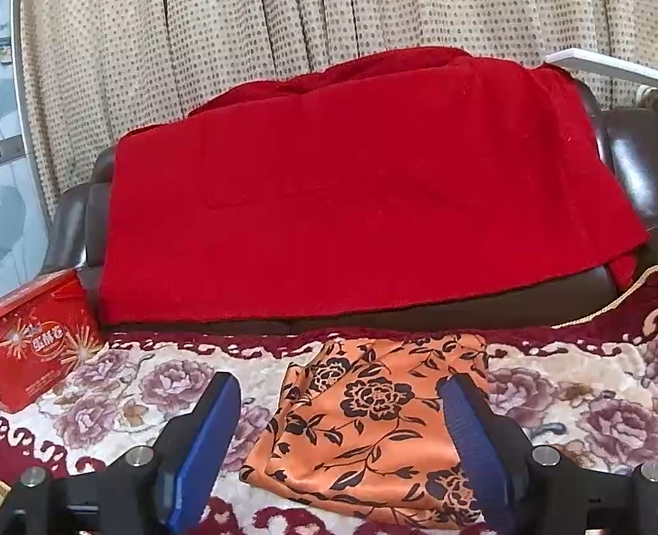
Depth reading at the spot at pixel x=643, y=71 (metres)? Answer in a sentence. The distance from the camera to the spot at pixel x=643, y=71 is 0.564 metres.
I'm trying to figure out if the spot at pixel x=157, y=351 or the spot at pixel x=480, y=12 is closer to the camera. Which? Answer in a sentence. From the camera's viewpoint, the closer of the spot at pixel x=157, y=351 and the spot at pixel x=480, y=12 is the spot at pixel x=157, y=351.
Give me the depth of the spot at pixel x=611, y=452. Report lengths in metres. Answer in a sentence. Along the camera's viewing axis, the spot at pixel x=611, y=452 is 0.322 metres out.
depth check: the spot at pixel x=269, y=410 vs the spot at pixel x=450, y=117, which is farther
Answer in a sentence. Of the two, the spot at pixel x=269, y=410 and the spot at pixel x=450, y=117, the farther is the spot at pixel x=450, y=117.
